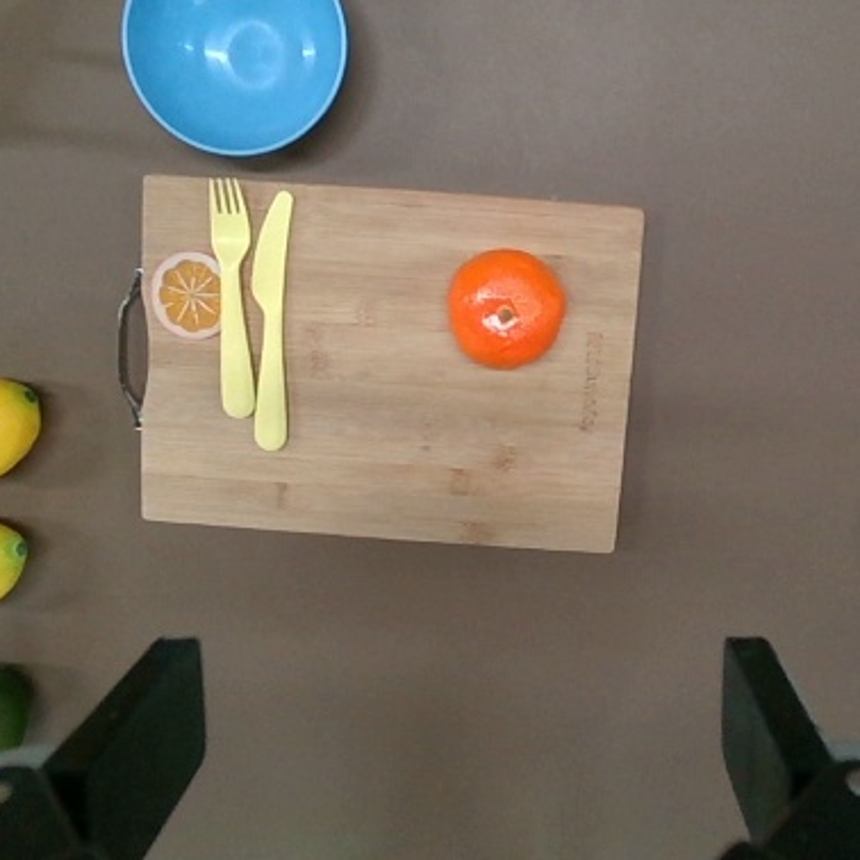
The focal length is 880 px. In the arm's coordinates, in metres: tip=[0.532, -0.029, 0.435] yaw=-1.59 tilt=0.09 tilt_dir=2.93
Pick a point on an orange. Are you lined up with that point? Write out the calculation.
Orange: at (508, 308)
Going straight down, the gripper lands at: (515, 317)
Error right in the picture ≈ -0.004 m
Error up in the picture ≈ 0.006 m
Picture right, in the arm's axes = (cos(yaw), sin(yaw)) = (cos(-1.59), sin(-1.59)) = (-0.019, -1.000)
Picture up, in the arm's axes = (-sin(yaw), cos(yaw)) = (1.000, -0.019)
Move = error right × picture right + error up × picture up = -0.004 × (-0.019, -1.000) + 0.006 × (1.000, -0.019) = (0.006, 0.004) m
New position = tip + move = (0.532, -0.029) + (0.006, 0.004) = (0.538, -0.025) m
Distance to move = √(0.006² + 0.004²) = 0.007 m
Lined up (within 0.02 m)? 0.007 < 0.02, so yes
